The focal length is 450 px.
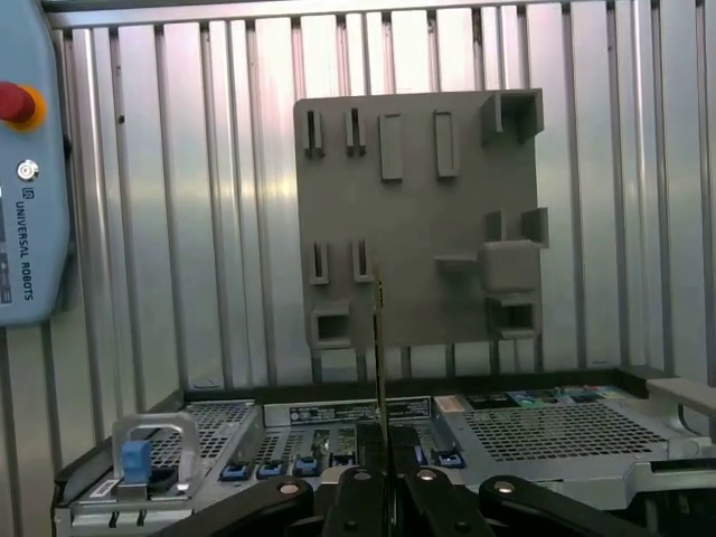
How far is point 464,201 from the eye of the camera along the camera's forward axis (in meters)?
0.382

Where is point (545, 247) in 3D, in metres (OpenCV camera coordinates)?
(0.148, -0.021, 0.346)

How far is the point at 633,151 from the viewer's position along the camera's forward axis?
39.0 centimetres

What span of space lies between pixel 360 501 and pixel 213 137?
358 millimetres

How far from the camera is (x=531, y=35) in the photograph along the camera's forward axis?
0.386 m

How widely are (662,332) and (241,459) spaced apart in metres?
0.372

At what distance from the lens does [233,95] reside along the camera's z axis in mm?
388

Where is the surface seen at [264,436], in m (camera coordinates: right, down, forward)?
(-0.073, 0.130, 0.355)

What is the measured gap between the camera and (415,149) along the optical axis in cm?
37.9

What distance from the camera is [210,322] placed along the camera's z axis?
0.390 meters

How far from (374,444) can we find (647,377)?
305 mm

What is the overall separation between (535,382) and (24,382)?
44.7cm

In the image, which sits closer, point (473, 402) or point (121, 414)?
point (473, 402)

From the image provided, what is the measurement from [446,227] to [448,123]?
87mm

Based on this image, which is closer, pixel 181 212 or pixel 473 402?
pixel 473 402

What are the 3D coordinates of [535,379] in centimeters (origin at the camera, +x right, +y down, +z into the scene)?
(15.3, 8.9, 37.6)

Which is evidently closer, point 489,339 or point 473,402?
point 473,402

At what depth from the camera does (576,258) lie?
0.392 m

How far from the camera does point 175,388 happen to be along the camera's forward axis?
1.280 feet

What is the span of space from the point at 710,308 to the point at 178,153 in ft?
1.618

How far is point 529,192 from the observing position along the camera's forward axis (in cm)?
38.2
